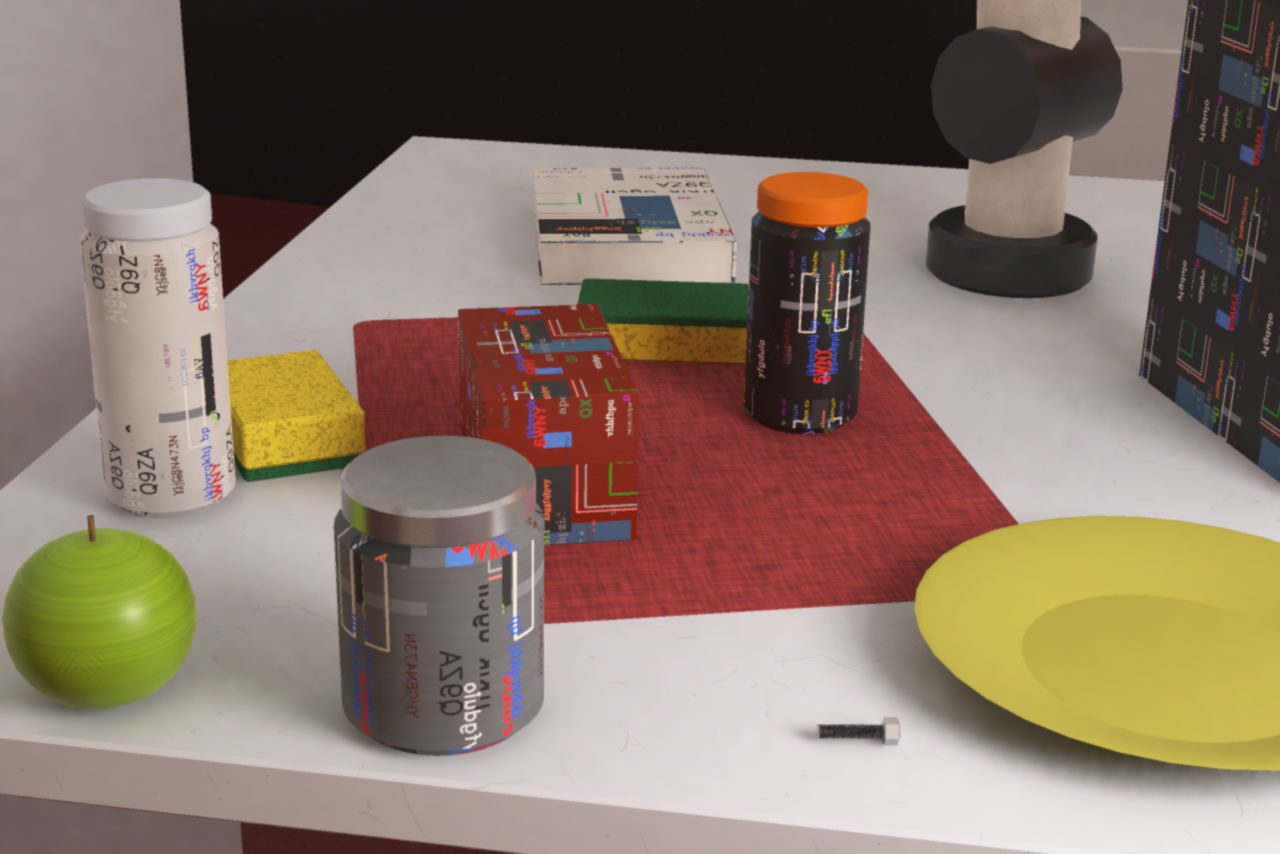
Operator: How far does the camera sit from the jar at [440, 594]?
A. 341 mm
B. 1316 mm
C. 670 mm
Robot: C
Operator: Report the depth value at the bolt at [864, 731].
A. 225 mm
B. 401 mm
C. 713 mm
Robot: C
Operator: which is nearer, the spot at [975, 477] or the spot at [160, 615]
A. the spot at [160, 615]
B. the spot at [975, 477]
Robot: A
